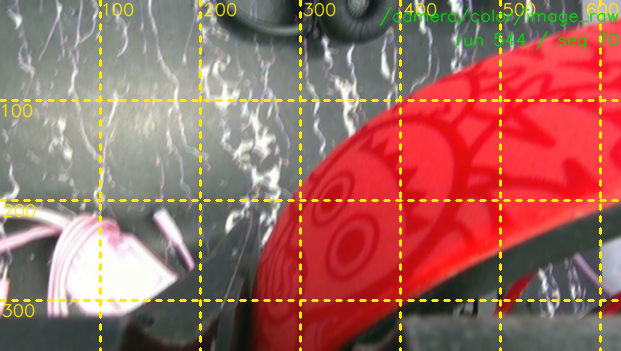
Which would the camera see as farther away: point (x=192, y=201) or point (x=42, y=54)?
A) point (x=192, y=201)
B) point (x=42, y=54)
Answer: A)
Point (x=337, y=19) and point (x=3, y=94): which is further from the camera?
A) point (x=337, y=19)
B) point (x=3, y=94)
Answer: A)
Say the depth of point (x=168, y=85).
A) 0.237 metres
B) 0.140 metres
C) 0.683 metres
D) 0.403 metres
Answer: D)
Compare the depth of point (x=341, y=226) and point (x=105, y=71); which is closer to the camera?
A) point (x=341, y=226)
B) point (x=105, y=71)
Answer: A)
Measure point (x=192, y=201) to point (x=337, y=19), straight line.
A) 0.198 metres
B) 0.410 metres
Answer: A)
